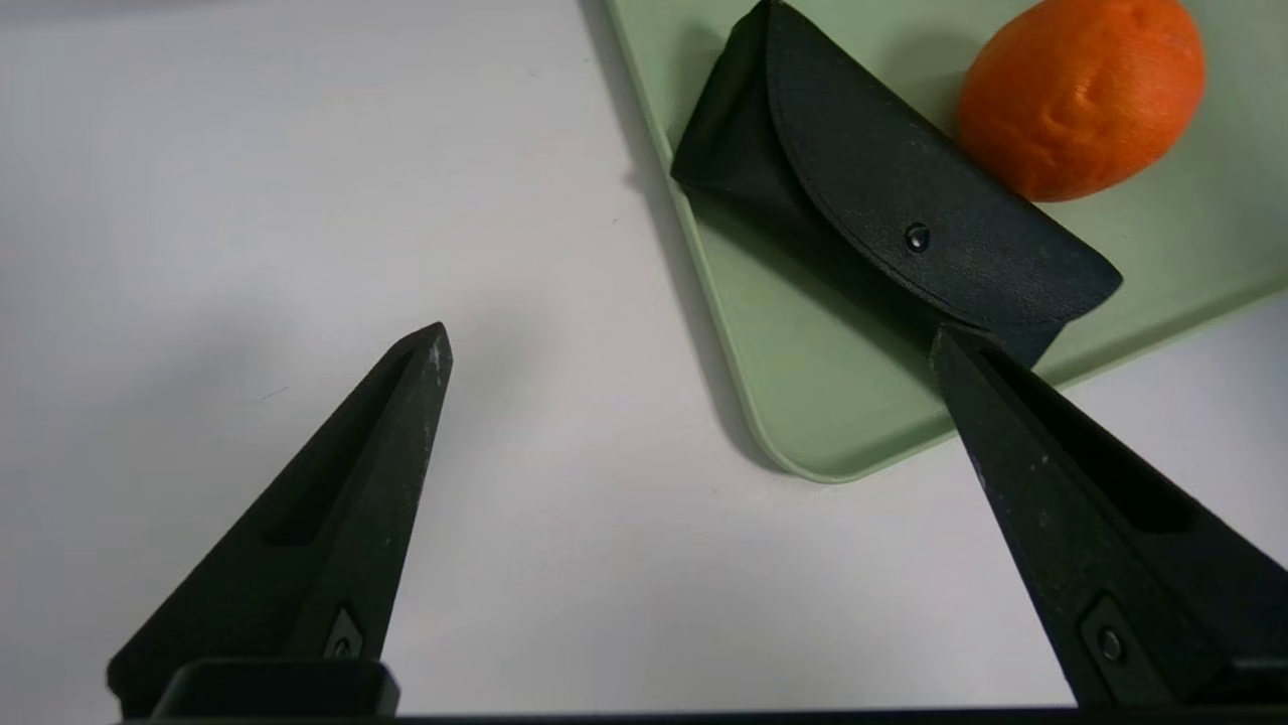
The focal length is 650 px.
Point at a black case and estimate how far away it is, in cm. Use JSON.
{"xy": [807, 147], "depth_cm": 21.4}
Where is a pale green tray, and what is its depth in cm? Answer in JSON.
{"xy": [842, 406], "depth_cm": 25.2}
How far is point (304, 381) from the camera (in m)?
0.21
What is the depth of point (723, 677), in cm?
23.3
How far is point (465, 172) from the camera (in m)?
0.23
